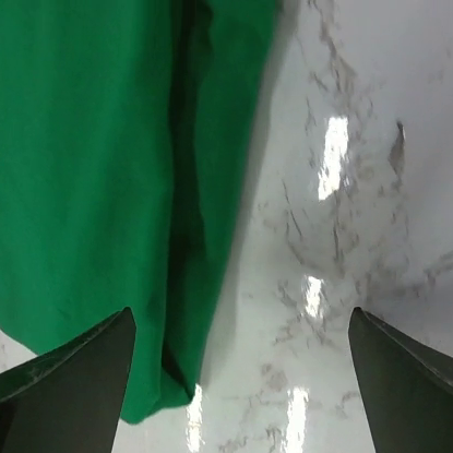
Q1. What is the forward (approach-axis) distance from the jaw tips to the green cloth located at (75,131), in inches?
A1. 1.7 inches

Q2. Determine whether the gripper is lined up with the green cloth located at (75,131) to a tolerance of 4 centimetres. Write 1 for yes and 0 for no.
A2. 0

